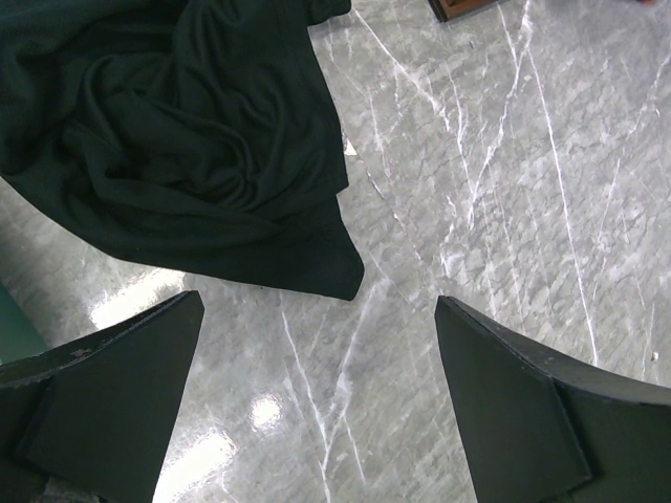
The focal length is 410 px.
Let me know the depth of pixel (41, 283). Measure in centimeters.
26.5
Checking: how far is pixel (582, 281) from my camera right now? Measure in centimeters.
39.9
depth of pixel (569, 55)
Measure in centimeters.
41.2
Report the depth value at pixel (512, 431). Measure in centimeters.
8.7
How far away from the viewer does pixel (115, 425) sit? Measure in centimeters.
9.2
